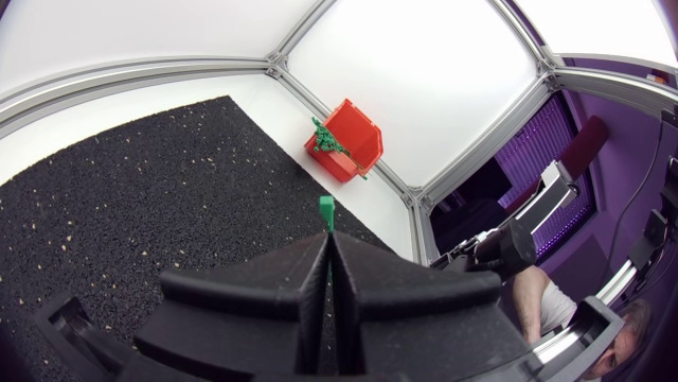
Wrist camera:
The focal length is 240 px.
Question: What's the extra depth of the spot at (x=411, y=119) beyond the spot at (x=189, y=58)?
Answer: 37.0 centimetres

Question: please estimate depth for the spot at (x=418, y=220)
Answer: 70.5 centimetres

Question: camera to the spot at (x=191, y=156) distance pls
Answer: 28.7 centimetres

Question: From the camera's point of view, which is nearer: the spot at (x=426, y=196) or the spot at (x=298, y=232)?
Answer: the spot at (x=298, y=232)

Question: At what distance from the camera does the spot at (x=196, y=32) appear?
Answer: 37.1 centimetres

